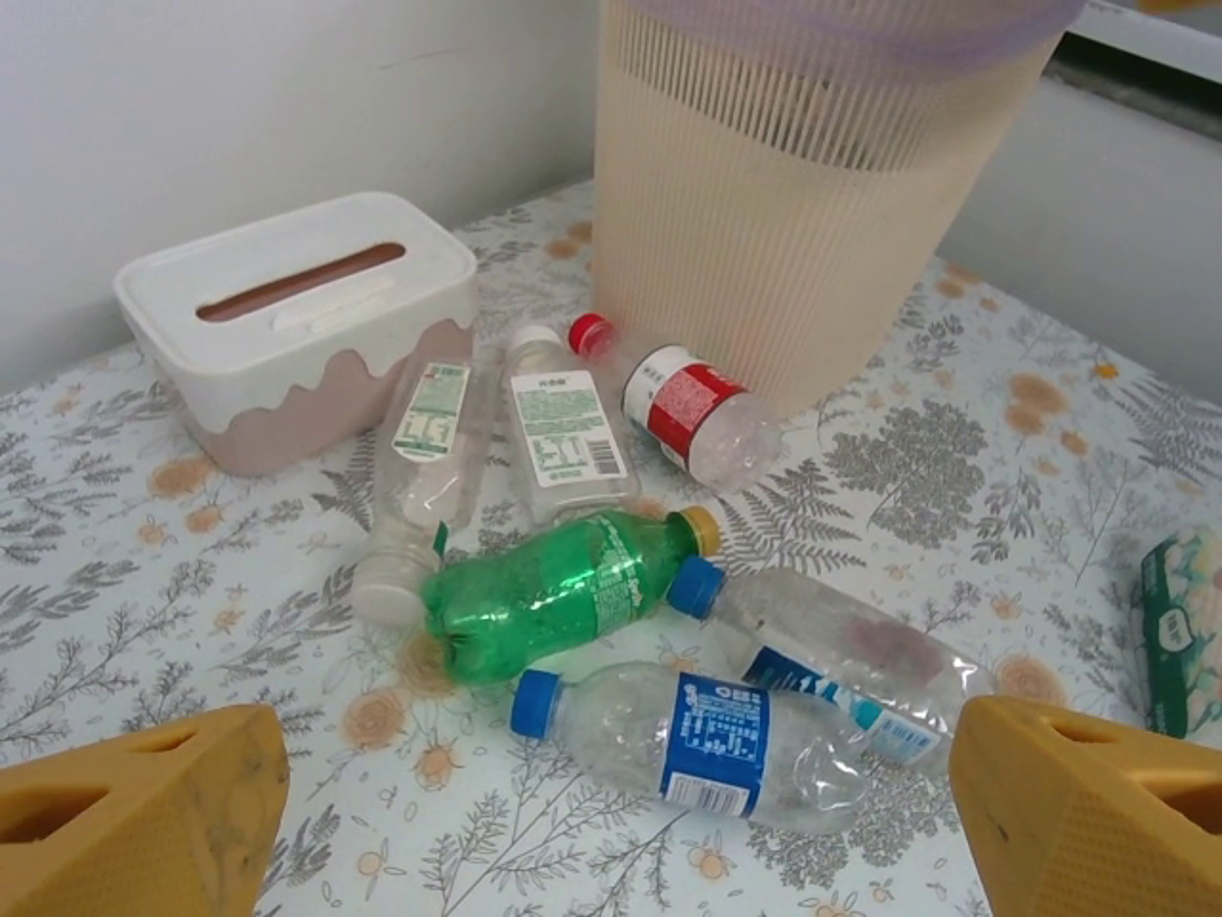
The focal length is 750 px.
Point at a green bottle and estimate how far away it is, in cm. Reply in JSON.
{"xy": [564, 583], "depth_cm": 36.2}
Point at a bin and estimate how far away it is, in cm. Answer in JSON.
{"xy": [802, 172], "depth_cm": 39.9}
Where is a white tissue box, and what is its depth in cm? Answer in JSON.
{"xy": [296, 316], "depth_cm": 42.3}
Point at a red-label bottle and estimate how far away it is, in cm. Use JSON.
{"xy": [688, 405], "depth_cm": 44.8}
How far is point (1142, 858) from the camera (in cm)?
6.2
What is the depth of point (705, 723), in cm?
32.3
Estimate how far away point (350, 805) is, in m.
0.335
